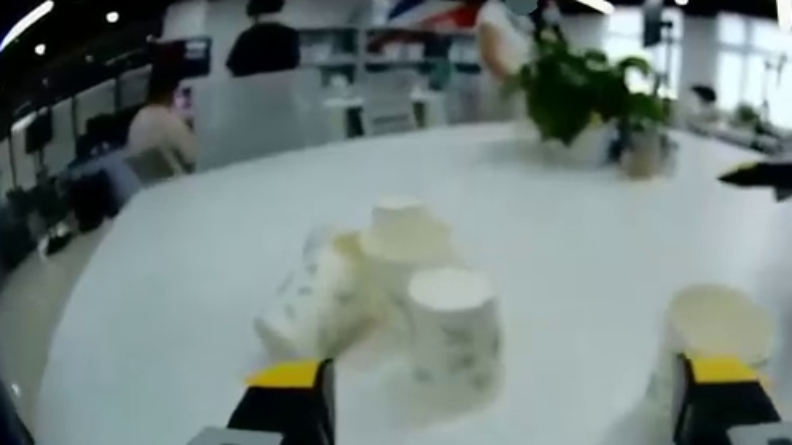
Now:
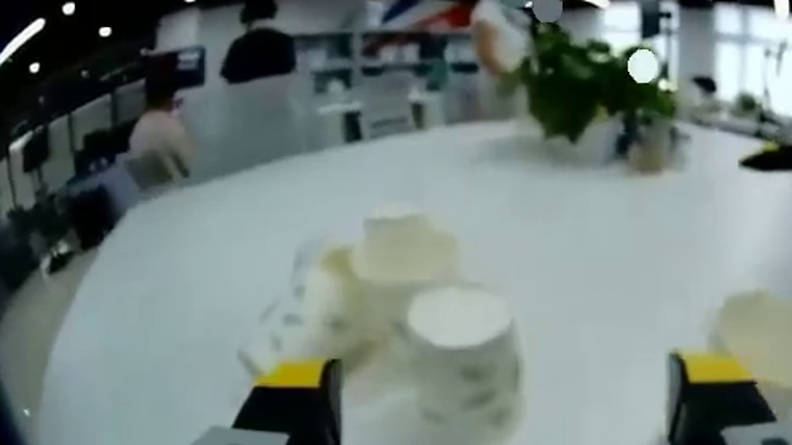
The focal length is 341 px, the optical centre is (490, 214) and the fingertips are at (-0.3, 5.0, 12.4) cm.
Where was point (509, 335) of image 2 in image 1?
[492, 308]
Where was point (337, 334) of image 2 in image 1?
[344, 306]
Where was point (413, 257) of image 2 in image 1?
[415, 241]
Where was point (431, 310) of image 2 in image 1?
[428, 285]
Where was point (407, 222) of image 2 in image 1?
[409, 212]
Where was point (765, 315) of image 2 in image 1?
[717, 307]
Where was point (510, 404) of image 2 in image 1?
[491, 371]
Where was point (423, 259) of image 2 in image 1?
[424, 243]
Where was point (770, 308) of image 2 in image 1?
[722, 301]
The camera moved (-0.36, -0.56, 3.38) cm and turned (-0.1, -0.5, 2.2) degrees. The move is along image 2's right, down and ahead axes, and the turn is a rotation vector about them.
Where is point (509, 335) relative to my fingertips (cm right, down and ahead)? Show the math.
Same point in image 1: (492, 308)
Lens distortion: too large to triangulate
Estimated depth ≈ 14.9 cm
Right of the camera ≈ 0.8 cm
Down from the camera ≈ 5.5 cm
Offset = (right, down, depth) − fingertips = (0.8, 5.5, 14.9) − (-0.3, 5.0, 12.4) = (1.1, 0.5, 2.5) cm
Would the fingertips close on that exact spot? no
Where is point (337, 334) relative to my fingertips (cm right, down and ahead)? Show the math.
Same point in image 1: (344, 306)
Lens distortion: too large to triangulate
Estimated depth ≈ 19.3 cm
Right of the camera ≈ -9.9 cm
Down from the camera ≈ 7.6 cm
Offset = (right, down, depth) − fingertips = (-9.9, 7.6, 19.3) − (-0.3, 5.0, 12.4) = (-9.6, 2.6, 6.9) cm
Would the fingertips close on that exact spot? no
